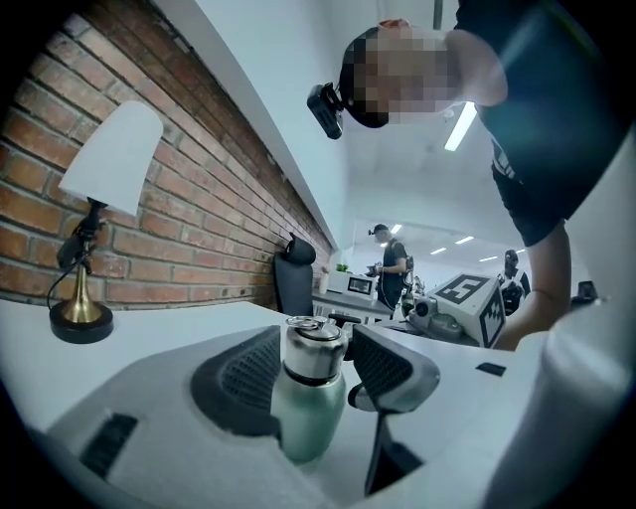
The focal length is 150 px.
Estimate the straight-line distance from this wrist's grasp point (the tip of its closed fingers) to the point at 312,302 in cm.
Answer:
104.9

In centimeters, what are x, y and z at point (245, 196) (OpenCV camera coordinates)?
(-30.4, -24.4, 57.9)

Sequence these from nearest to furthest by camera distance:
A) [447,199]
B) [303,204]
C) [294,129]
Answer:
[294,129] < [303,204] < [447,199]

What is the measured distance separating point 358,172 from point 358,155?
39.1 cm

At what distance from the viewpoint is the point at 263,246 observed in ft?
2.516

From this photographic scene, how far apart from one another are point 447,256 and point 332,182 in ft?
13.769

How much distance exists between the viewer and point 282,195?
0.862 m

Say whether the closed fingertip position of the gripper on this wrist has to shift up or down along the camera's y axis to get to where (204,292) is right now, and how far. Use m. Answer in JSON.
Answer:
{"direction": "down", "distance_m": 0.084}

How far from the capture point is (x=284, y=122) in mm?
492

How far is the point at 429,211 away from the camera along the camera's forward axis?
2390 millimetres

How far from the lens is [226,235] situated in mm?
516

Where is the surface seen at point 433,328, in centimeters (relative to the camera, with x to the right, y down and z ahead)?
(13.4, 8.6, 13.6)

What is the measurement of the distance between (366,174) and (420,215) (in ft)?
4.328

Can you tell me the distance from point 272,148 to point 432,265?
472.5 centimetres

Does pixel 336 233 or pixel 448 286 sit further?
pixel 336 233

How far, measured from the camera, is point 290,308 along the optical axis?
2.598 ft

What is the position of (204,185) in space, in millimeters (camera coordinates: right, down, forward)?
(-361, -218, 386)

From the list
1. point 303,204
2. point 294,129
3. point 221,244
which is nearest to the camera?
point 221,244

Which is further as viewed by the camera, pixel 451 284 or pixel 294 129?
pixel 294 129

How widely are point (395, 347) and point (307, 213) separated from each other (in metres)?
1.315

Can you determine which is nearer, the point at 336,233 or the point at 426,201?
the point at 336,233

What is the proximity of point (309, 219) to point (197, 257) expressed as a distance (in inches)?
42.25

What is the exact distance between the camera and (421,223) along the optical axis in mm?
2415

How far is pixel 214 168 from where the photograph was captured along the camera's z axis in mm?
404

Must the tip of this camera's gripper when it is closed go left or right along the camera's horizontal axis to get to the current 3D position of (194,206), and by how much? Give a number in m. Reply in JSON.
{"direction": "left", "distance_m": 0.383}

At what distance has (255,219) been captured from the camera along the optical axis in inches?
26.33

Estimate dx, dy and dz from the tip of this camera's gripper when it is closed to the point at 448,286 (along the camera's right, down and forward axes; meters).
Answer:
(0.166, -0.009, 0.049)
